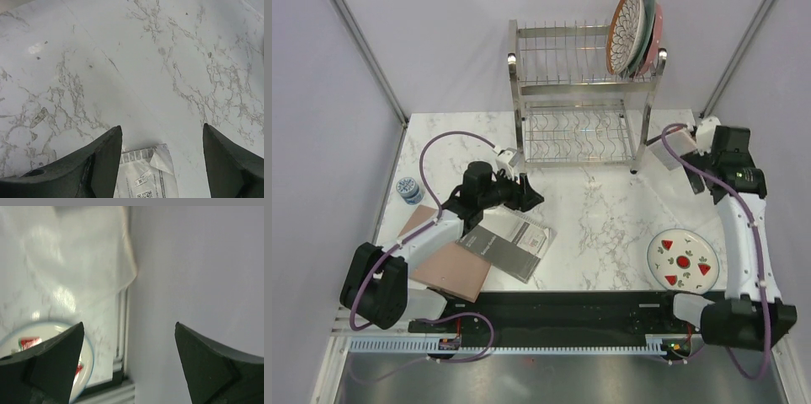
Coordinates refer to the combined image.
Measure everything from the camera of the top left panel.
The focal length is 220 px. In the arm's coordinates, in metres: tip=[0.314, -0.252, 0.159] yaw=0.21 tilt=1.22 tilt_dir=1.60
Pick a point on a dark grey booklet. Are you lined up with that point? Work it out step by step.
Dark grey booklet: pixel (147, 193)
Going straight down, the gripper lands at: (111, 150)
Gap right in the picture ≈ 0.044 m
Gap up in the picture ≈ -0.052 m
Picture right, in the arm's axes = (cos(yaw), sin(yaw)) = (cos(0.21), sin(0.21)) = (0.978, 0.208)
Picture up, in the arm's axes = (-sin(yaw), cos(yaw)) = (-0.208, 0.978)
Move = gap right · picture right + gap up · picture up = 0.044 · (0.978, 0.208) + (-0.052) · (-0.208, 0.978) = (0.054, -0.042) m
Target = tip + move = (0.314, -0.252) + (0.054, -0.042) = (0.368, -0.294) m
Length of the move = √(0.054² + (-0.042)²) = 0.068 m
Lined up (within 0.02 m)? 0.068 ≥ 0.02, so no
